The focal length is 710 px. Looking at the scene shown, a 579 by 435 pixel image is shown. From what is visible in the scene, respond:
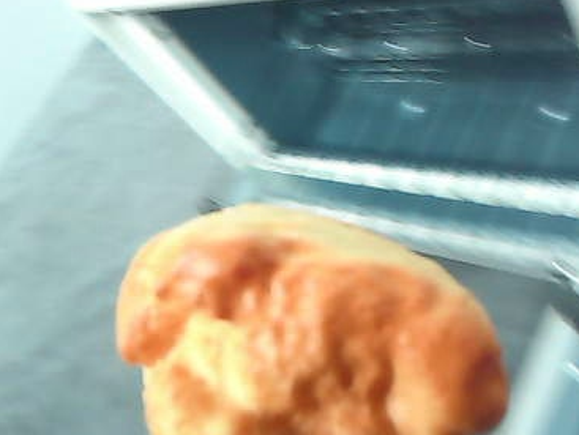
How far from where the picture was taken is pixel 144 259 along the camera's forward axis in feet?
0.298

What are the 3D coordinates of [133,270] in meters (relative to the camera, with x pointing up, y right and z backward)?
(-0.007, -0.020, -0.092)

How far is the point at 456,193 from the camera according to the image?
0.404 meters

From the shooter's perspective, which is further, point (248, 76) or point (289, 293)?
point (248, 76)

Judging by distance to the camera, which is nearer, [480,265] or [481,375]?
[481,375]

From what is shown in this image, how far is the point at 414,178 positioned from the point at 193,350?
1.154 ft

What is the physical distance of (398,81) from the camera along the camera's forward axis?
19.95 inches

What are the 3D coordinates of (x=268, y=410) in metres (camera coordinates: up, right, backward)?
(-0.021, -0.002, -0.077)

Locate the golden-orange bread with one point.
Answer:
(305, 390)

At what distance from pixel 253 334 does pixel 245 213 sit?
24 millimetres

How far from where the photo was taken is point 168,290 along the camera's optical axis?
0.276ft

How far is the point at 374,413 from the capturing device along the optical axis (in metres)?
0.079

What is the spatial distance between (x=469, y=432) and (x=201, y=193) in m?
0.541

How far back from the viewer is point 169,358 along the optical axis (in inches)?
3.30

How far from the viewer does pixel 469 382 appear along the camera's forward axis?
3.15 inches

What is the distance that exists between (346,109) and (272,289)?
451 millimetres

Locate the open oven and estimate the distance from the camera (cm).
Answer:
(433, 84), 48.8 cm

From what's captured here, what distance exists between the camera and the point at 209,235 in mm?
89

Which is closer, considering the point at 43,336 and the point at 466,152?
the point at 466,152
